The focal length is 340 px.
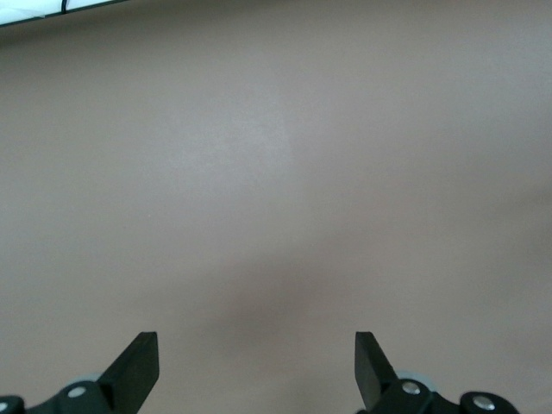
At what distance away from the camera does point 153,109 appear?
570mm

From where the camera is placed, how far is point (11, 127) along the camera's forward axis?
0.55 metres

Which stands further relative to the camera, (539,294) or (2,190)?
(539,294)

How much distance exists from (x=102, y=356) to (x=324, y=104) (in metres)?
0.60

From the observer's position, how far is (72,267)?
1.878ft

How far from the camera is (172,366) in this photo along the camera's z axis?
599 mm

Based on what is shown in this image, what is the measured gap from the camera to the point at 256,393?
0.62m

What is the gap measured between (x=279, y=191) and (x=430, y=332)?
401mm

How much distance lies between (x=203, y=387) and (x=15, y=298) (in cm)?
35.9

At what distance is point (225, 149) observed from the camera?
0.58 meters

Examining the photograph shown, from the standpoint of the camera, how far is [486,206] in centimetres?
63.8

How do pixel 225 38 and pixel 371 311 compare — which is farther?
pixel 371 311

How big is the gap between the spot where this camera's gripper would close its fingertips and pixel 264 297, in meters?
0.45

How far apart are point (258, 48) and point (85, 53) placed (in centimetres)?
28.9

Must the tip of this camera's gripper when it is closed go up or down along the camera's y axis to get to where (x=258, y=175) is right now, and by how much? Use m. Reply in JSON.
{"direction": "up", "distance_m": 0.125}

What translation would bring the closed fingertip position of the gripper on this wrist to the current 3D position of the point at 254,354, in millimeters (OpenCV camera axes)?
(-33, 201, 448)

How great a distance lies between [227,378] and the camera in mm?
610

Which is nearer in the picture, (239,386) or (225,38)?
(225,38)

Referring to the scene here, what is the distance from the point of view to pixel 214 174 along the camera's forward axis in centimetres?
58.6

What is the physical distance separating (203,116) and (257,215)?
0.638ft

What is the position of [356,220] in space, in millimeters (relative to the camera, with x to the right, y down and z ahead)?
(143, 18, 615)

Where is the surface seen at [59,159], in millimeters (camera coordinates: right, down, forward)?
(-369, -86, 560)

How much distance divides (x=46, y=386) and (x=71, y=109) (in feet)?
1.58

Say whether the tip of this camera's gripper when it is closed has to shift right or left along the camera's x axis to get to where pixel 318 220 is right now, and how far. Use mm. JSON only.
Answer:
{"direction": "right", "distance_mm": 83}

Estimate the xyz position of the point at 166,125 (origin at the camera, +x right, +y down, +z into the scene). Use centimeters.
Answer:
(-19.4, -14.7, 57.3)
